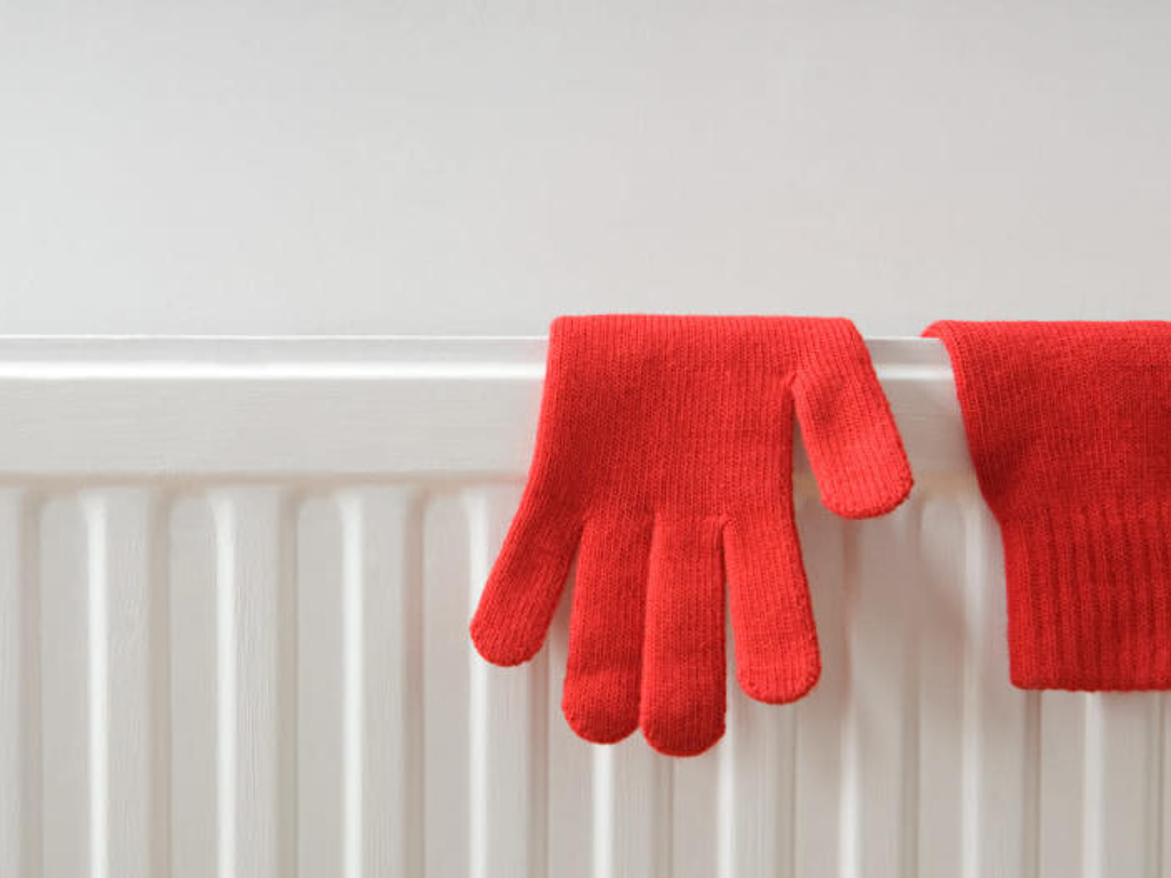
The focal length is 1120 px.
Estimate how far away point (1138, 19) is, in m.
0.467
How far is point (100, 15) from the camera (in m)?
0.458
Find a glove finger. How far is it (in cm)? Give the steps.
Pixel: (685, 638)
Endpoints: (682, 753), (687, 520)
Apparent span = √((687 - 682)² + (753 - 520)²) = 233 px
Real span ≈ 6.7 cm
Depth = focal length · real span / apparent span = 1120 · 6.7 / 233 = 32.2 cm
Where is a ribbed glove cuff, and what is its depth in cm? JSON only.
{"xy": [1133, 598], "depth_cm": 33.6}
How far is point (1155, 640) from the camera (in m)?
0.335
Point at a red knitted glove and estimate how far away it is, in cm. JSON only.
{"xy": [1135, 478], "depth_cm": 33.8}
